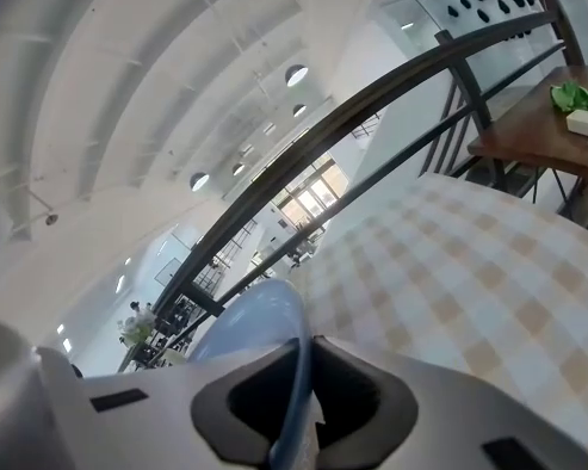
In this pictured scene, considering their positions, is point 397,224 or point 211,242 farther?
point 211,242

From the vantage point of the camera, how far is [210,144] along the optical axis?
18.157 feet

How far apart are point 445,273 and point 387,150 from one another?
207.0cm

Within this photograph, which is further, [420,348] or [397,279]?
[397,279]

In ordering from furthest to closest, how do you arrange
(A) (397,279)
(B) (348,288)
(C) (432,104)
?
(C) (432,104) > (B) (348,288) > (A) (397,279)

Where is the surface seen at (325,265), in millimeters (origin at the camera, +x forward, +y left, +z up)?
(452, -79, -78)

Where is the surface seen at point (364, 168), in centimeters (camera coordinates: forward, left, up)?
(190.5, -78.1, 75.9)

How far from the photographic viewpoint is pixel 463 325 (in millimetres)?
132

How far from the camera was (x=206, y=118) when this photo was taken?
14.158ft

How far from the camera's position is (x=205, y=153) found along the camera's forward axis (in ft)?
18.585

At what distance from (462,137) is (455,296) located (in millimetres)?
2650

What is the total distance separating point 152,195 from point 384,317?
591.6cm

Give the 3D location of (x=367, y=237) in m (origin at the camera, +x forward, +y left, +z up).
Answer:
(0.404, -0.174, -0.005)

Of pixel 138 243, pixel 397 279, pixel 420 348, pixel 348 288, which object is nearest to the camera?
pixel 420 348

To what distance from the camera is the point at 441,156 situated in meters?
1.707

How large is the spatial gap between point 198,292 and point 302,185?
8.210 m

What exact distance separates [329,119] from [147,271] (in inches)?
309.52

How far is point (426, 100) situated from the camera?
152.0cm

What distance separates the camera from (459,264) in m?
0.187

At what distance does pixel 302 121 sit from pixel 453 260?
24.361ft

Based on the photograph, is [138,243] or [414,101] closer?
[414,101]

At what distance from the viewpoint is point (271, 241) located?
29.886 ft

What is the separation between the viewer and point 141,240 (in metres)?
3.478
